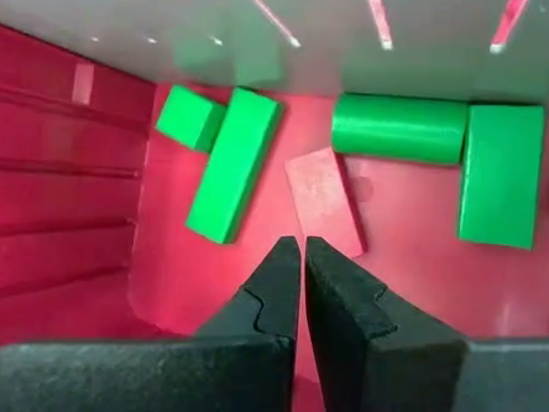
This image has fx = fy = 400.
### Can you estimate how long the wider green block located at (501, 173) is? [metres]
0.063 metres

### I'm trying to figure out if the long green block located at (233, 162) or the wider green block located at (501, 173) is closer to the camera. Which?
The wider green block

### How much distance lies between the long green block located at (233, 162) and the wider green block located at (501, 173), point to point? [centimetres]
14.4 centimetres

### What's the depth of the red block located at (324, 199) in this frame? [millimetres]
224 millimetres

